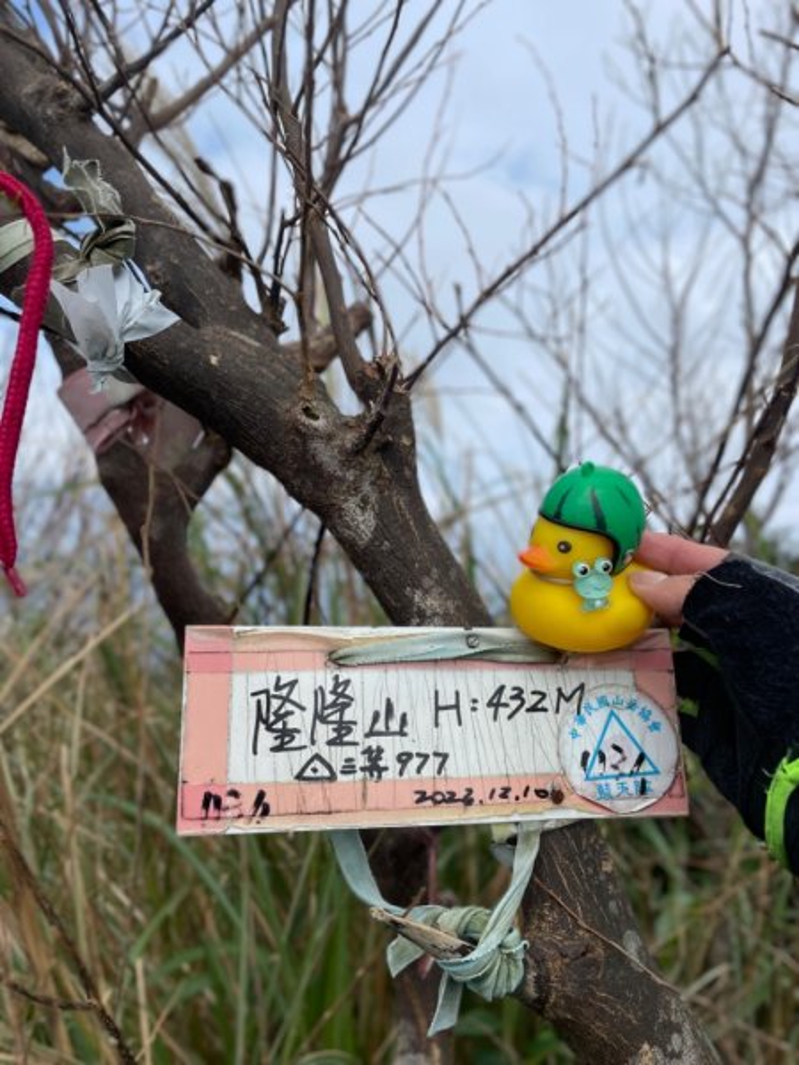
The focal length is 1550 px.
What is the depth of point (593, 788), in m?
0.740
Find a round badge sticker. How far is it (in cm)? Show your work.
Location: (618, 749)
Edge pixels: (592, 689), (645, 804)
Apparent size = sqrt((645 - 592)^2 + (804 - 689)^2) = 127 px
Physical size ≈ 6.1 cm
Depth = focal length * physical size / apparent size = 1550 * 6.1 / 127 = 74.4 cm
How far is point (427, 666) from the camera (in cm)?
74.3
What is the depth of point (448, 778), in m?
0.734
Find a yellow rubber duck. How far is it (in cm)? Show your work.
Location: (583, 565)
Edge pixels: (570, 650), (599, 465)
Apparent size = sqrt((599 - 570)^2 + (650 - 465)^2) = 187 px
Physical size ≈ 8.7 cm
Depth = focal length * physical size / apparent size = 1550 * 8.7 / 187 = 72.1 cm
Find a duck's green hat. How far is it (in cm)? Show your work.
Location: (599, 506)
Edge pixels: (558, 480), (641, 535)
Apparent size = sqrt((641 - 558)^2 + (535 - 480)^2) = 100 px
Physical size ≈ 4.6 cm
Depth = focal length * physical size / apparent size = 1550 * 4.6 / 100 = 71.3 cm
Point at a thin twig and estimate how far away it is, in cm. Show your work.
Location: (561, 222)
Edge pixels: (405, 382), (725, 55)
Apparent size = sqrt((725 - 405)^2 + (382 - 55)^2) = 458 px
Physical size ≈ 24.7 cm
Depth = focal length * physical size / apparent size = 1550 * 24.7 / 458 = 83.6 cm
